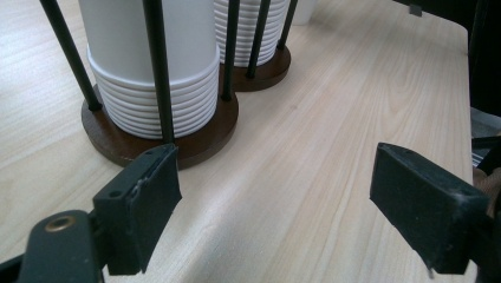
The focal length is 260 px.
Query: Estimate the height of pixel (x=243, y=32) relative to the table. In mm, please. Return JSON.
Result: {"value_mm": 45}
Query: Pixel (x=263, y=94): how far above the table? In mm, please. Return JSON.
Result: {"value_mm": 0}
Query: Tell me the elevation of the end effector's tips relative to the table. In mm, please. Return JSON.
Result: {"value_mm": 54}
